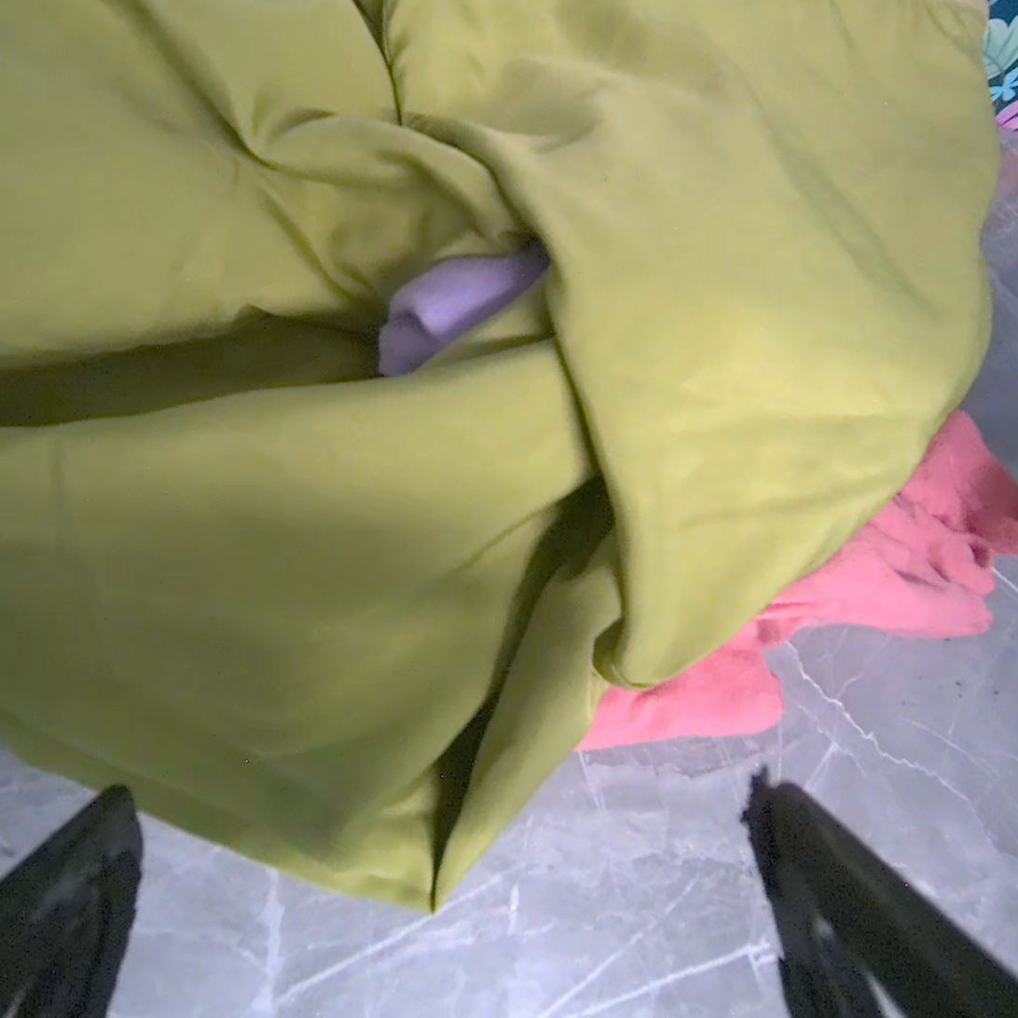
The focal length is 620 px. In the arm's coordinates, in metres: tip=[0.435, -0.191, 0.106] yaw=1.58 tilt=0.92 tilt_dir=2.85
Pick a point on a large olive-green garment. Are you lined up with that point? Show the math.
Large olive-green garment: at (35, 172)
Spot straight below the gripper: (382, 807)
Error right in the image ≈ -0.078 m
Error up in the image ≈ 0.106 m
Image right, in the arm's axes = (cos(yaw), sin(yaw)) = (cos(1.58), sin(1.58)) = (-0.009, 1.000)
Image up, in the arm's axes = (-sin(yaw), cos(yaw)) = (-1.000, -0.009)
Move = error right · image right + error up · image up = -0.078 · (-0.009, 1.000) + 0.106 · (-1.000, -0.009) = (-0.105, -0.079) m
Goal = tip + move = (0.435, -0.191) + (-0.105, -0.079) = (0.330, -0.270) m
Distance to move = √((-0.105)² + (-0.079)²) = 0.131 m
Lined up (within 0.02 m)? 0.131 ≥ 0.02, so no
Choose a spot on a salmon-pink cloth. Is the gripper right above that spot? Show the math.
Salmon-pink cloth: at (905, 581)
Spot straight below the gripper: (382, 807)
Error right in the image ≈ 0.200 m
Error up in the image ≈ 0.061 m
Image right, in the arm's axes = (cos(yaw), sin(yaw)) = (cos(1.58), sin(1.58)) = (-0.009, 1.000)
Image up, in the arm's axes = (-sin(yaw), cos(yaw)) = (-1.000, -0.009)
Move = error right · image right + error up · image up = 0.200 · (-0.009, 1.000) + 0.061 · (-1.000, -0.009) = (-0.063, 0.199) m
Goal = tip + move = (0.435, -0.191) + (-0.063, 0.199) = (0.372, 0.008) m
Distance to move = √((-0.063)² + 0.199²) = 0.209 m
Lined up (within 0.02 m)? 0.209 ≥ 0.02, so no
